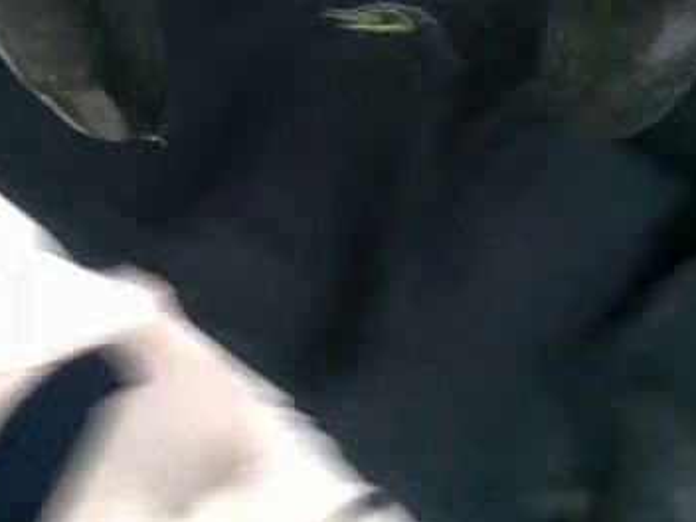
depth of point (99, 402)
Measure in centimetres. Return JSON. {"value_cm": 92.5}
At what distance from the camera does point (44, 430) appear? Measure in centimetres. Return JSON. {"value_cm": 86.6}
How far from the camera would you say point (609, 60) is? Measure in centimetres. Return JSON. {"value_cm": 8.7}
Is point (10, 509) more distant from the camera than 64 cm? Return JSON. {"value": true}
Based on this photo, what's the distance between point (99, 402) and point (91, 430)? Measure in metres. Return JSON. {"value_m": 0.034}
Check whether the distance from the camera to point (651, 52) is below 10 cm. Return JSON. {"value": true}
